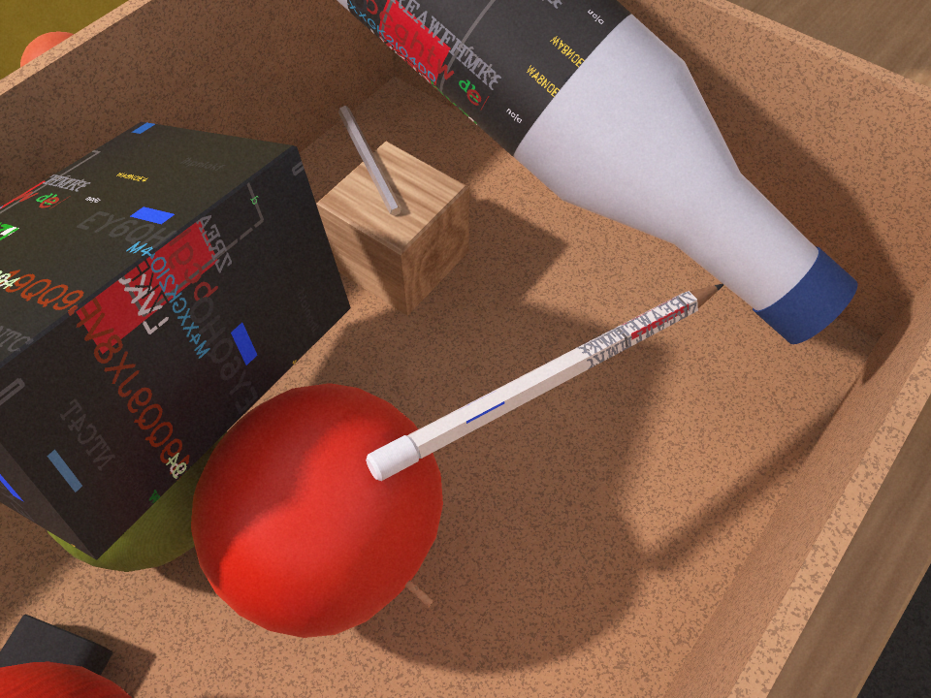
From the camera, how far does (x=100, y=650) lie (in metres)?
0.275

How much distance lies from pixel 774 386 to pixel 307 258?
21.0 centimetres

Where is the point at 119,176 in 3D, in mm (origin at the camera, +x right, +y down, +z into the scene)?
(-107, -53, 246)

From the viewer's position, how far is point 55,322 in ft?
0.624

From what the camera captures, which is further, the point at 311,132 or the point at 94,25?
the point at 311,132

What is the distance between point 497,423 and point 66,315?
0.609ft

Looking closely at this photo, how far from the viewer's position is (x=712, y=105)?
32.7 centimetres

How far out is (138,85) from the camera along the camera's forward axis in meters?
0.315

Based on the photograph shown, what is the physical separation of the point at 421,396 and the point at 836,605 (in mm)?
181

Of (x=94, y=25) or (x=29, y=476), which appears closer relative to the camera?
(x=29, y=476)

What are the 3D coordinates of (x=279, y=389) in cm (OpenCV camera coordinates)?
(-8.0, 1.7, 34.5)

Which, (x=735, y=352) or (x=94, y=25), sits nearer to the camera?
(x=94, y=25)

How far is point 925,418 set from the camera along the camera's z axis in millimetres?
341

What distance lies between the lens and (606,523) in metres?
0.313

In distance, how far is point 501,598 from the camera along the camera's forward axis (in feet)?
0.978

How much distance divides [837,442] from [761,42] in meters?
0.148

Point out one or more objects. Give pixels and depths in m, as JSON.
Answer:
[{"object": "bottle", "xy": [615, 137], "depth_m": 0.246}, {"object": "pencil", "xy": [531, 385], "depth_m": 0.245}]

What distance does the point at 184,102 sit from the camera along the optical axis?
338 millimetres
